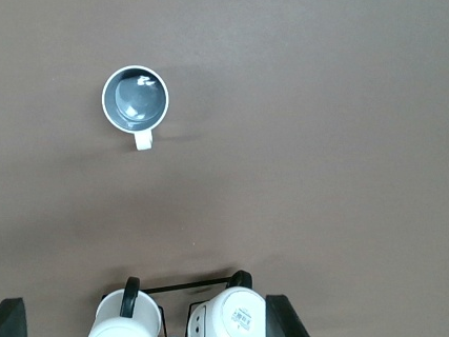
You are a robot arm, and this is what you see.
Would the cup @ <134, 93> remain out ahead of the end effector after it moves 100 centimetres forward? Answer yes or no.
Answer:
no
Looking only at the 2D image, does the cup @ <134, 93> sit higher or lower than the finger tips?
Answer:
higher
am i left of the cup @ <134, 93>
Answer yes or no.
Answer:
no
